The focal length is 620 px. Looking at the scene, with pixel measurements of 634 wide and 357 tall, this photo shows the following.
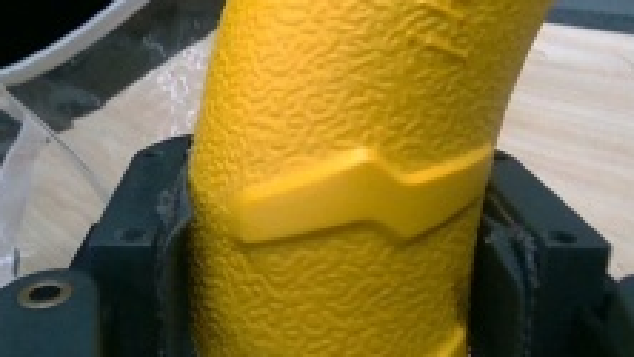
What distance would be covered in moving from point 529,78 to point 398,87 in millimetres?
455

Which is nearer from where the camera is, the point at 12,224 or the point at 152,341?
the point at 152,341

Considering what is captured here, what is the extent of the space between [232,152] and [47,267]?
451mm

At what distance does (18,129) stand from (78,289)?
28.9cm

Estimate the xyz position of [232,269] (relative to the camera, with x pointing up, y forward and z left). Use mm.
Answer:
(-11, 76, 10)

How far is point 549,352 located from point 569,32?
0.499 m

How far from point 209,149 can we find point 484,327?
0.044m

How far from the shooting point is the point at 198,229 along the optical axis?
79 mm

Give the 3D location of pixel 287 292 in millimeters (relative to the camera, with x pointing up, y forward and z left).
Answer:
(-13, 74, 4)

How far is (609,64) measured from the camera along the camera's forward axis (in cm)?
47.6

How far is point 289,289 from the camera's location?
0.243 feet

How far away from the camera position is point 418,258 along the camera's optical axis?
7.5 centimetres

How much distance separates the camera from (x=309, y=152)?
7.0 cm

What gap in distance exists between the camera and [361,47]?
6.8 cm

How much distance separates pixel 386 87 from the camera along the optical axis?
0.069 metres

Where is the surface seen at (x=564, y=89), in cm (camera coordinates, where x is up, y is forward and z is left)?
(6.6, 47.0, -18.1)

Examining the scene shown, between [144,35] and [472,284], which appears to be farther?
[144,35]

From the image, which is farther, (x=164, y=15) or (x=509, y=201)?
(x=164, y=15)

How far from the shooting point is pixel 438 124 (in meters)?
0.071

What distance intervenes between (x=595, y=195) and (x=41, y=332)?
0.379 metres

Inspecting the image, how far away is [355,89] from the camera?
0.069m
